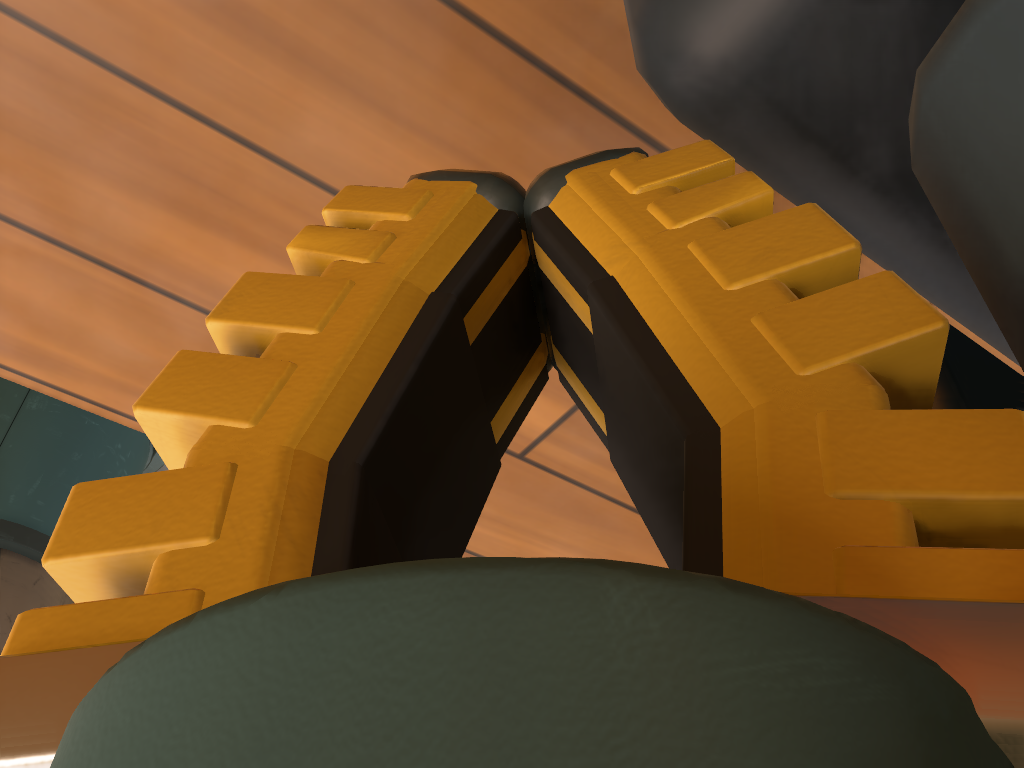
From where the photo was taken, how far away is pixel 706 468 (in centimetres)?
7.5

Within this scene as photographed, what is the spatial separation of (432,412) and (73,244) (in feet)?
0.64

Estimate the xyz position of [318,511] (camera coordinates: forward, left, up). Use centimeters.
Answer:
(7.8, 1.7, -1.1)

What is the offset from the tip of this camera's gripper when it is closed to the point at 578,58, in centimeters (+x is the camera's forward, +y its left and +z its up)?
(9.3, -1.2, 6.6)

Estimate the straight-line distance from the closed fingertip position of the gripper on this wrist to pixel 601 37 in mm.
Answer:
114

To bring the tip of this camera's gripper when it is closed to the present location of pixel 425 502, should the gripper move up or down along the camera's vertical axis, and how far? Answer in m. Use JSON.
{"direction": "down", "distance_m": 0.023}

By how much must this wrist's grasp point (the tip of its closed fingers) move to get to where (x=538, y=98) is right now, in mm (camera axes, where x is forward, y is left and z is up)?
(100, -3, 59)

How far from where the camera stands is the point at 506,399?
0.12m

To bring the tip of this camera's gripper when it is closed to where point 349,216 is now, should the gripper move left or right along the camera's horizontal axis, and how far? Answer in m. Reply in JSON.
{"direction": "left", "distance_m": 0.024}

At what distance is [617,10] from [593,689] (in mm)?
189

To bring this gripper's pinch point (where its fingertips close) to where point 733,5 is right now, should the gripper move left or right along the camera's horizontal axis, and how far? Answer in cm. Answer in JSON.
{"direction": "right", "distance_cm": 2.4}

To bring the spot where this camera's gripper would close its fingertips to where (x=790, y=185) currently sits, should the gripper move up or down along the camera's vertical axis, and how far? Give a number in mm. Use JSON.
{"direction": "up", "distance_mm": 20}

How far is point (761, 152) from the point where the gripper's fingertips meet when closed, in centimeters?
4.1

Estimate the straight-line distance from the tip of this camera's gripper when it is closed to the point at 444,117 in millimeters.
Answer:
119

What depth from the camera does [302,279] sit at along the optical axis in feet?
0.33

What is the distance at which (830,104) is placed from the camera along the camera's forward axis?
0.12 metres

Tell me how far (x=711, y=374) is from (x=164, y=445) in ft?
0.18

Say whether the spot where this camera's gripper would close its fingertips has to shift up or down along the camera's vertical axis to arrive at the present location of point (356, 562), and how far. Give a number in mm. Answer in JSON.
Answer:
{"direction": "down", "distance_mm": 25}

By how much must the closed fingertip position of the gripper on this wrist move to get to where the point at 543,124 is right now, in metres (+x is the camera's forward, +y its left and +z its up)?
(0.105, -0.004, 0.054)

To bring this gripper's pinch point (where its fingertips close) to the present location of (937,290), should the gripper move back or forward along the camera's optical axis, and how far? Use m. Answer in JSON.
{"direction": "forward", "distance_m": 0.031}
